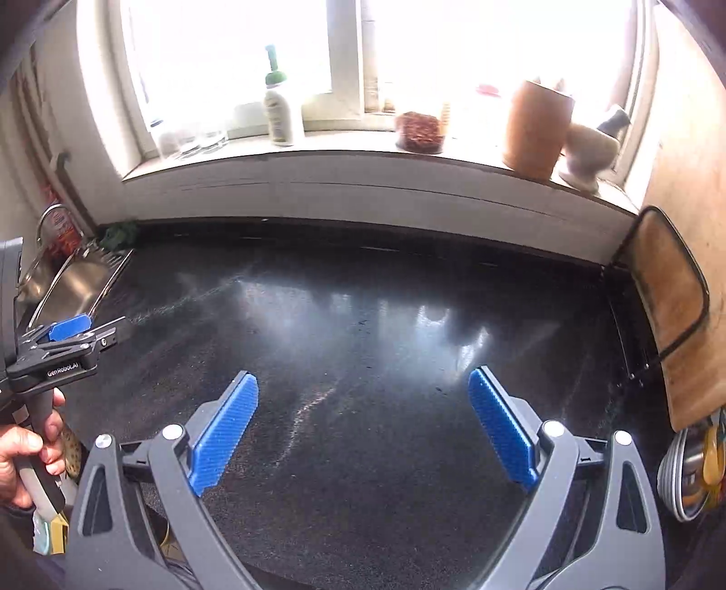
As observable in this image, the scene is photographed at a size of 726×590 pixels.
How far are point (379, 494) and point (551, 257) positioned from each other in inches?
17.91

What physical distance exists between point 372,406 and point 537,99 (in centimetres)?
45.0

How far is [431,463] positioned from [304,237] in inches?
16.34

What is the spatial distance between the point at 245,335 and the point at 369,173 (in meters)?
0.303

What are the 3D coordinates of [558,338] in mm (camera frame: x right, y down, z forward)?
(306, 64, 360)

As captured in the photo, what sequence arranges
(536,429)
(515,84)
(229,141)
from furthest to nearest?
(229,141) > (515,84) > (536,429)

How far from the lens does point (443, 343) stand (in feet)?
1.210

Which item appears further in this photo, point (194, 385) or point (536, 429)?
point (194, 385)

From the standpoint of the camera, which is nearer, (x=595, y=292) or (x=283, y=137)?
(x=283, y=137)

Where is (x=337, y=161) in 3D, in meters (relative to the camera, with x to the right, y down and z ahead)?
(-0.041, -0.203, 0.379)

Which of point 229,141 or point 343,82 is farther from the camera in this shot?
point 229,141

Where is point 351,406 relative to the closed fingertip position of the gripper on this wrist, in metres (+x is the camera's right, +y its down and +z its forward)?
(-0.017, 0.096, 0.191)

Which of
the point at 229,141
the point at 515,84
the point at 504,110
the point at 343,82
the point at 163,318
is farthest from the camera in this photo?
the point at 229,141

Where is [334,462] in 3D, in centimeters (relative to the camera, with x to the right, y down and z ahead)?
(-3.5, 18.8, 27.8)

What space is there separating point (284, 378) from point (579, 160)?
536 millimetres

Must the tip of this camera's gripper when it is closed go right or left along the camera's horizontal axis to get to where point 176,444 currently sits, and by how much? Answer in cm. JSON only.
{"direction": "left", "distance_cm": 5.7}

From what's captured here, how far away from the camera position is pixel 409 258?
46.6 cm

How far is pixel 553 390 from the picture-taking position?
0.312 meters

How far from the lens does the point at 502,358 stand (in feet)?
1.144

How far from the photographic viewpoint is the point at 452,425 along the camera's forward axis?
0.300 meters

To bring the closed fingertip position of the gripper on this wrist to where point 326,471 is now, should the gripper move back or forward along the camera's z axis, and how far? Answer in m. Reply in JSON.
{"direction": "forward", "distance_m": 0.142}

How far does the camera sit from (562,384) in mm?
315

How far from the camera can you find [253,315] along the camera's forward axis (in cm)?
40.5

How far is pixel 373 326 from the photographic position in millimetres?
388

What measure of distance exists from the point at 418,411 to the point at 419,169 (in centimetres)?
32.6

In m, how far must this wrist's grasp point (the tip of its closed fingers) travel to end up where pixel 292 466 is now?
0.232

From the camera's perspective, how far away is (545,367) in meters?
0.334
